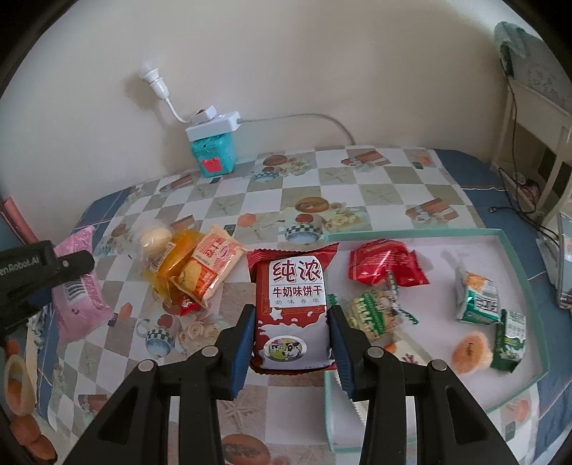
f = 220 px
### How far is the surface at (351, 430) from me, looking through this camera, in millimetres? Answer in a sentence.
Seen from the camera, the surface at (351, 430) lies at a depth of 148 mm.

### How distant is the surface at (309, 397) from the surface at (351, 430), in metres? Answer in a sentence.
The surface at (351, 430) and the surface at (309, 397) are 0.056 m apart.

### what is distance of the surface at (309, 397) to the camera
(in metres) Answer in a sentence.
The surface at (309, 397) appears at a camera distance of 0.179 m.

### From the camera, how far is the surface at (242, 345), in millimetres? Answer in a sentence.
The estimated depth of the surface at (242, 345) from the camera is 82 mm.

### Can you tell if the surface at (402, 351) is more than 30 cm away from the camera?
No.

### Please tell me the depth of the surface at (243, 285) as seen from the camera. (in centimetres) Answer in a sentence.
The depth of the surface at (243, 285) is 26.9 cm.

